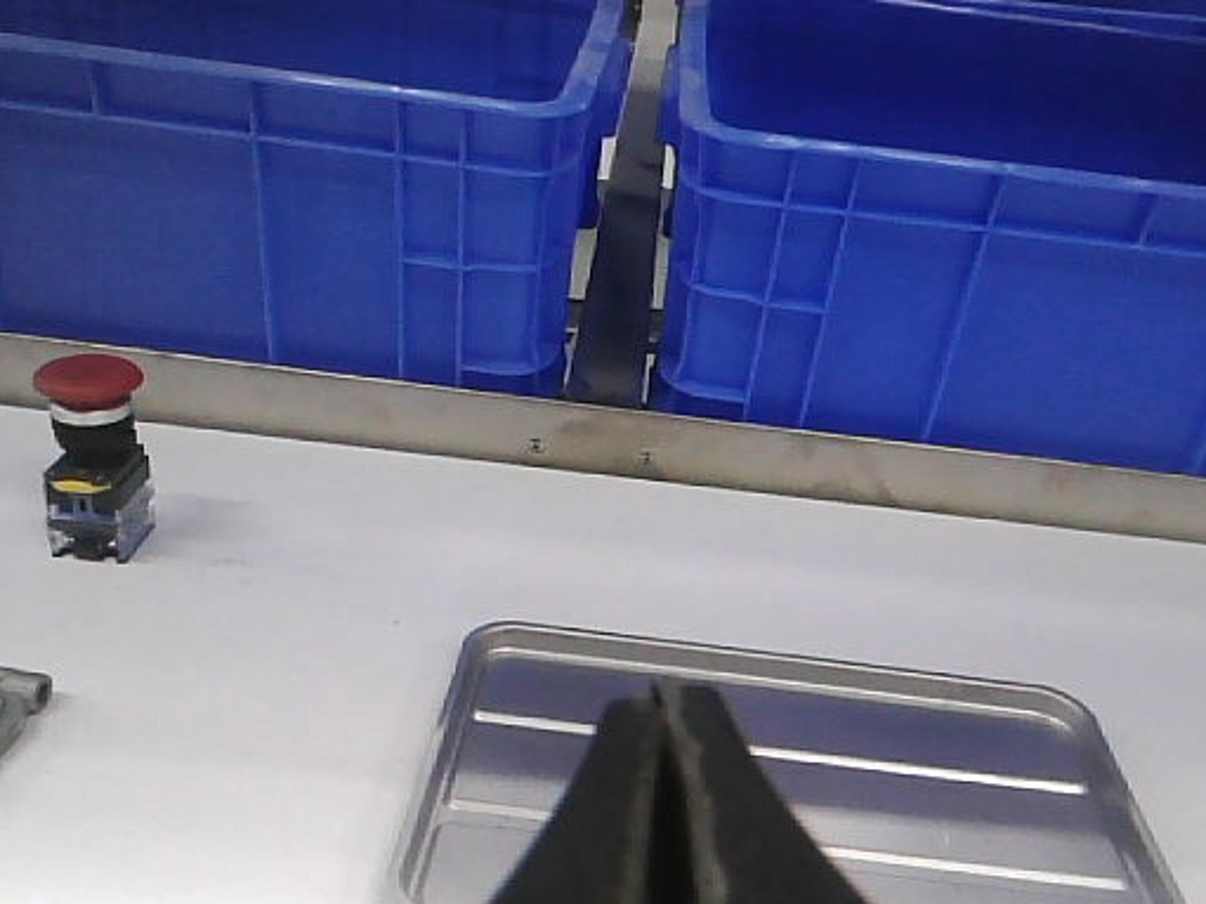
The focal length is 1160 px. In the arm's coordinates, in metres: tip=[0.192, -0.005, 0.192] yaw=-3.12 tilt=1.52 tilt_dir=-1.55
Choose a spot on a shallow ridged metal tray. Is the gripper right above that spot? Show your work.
Shallow ridged metal tray: pixel (971, 803)
Spot straight below the gripper: below the picture
Gap right in the picture ≈ 0.123 m
Gap up in the picture ≈ 0.223 m
Picture right, in the arm's axes = (cos(yaw), sin(yaw)) = (cos(-3.12), sin(-3.12)) = (-1.000, -0.022)
Picture up, in the arm's axes = (-sin(yaw), cos(yaw)) = (0.022, -1.000)
Move = gap right · picture right + gap up · picture up = 0.123 · (-1.000, -0.022) + 0.223 · (0.022, -1.000) = (-0.118, -0.226) m
Target = tip + move = (0.192, -0.005) + (-0.118, -0.226) = (0.074, -0.231) m
Distance to move = √((-0.118)² + (-0.226)²) = 0.255 m
Lined up (within 0.02 m)? 0.255 ≥ 0.02, so no
